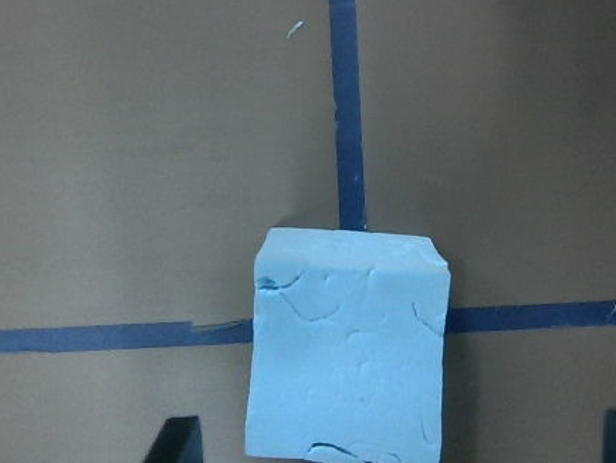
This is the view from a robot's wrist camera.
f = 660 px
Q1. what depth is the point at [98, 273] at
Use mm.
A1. 262 millimeters

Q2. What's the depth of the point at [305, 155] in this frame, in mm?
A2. 249 millimeters

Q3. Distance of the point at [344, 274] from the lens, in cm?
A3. 19.5 centimeters

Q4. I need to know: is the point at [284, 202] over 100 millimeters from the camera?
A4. yes

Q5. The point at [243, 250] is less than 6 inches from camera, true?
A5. no

